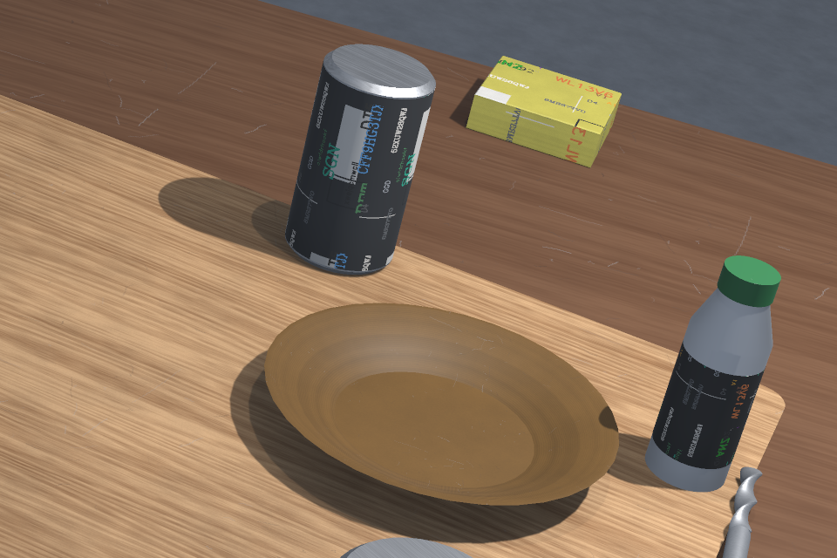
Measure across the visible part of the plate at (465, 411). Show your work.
Actual span ≈ 18.7 cm
Edges: (268, 352), (614, 456)
Span in the image = √((614 - 268)² + (456 - 352)²) = 361 px
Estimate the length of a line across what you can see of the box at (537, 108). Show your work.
Actual span ≈ 9.5 cm
Edges: (478, 89), (608, 131)
Span in the image = √((608 - 478)² + (131 - 89)²) = 137 px
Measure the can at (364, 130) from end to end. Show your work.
Actual span ≈ 13.3 cm
Edges: (330, 270), (385, 48)
Span in the image = √((385 - 330)² + (270 - 48)²) = 229 px
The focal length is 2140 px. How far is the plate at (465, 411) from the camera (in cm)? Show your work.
Depth = focal length · actual span / span in the image = 2140 · 18.7 / 361 = 110.9 cm
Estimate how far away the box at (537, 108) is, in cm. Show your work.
Depth = focal length · actual span / span in the image = 2140 · 9.5 / 137 = 148.4 cm
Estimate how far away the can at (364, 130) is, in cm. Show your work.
Depth = focal length · actual span / span in the image = 2140 · 13.3 / 229 = 124.3 cm
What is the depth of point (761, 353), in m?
1.097
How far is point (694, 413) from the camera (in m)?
1.111
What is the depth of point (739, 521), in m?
1.099
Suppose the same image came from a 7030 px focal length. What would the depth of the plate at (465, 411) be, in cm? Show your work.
Depth = focal length · actual span / span in the image = 7030 · 18.7 / 361 = 364.2 cm
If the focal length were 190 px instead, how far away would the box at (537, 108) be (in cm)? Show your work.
Depth = focal length · actual span / span in the image = 190 · 9.5 / 137 = 13.2 cm
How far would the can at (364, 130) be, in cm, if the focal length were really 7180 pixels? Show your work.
Depth = focal length · actual span / span in the image = 7180 · 13.3 / 229 = 417.0 cm
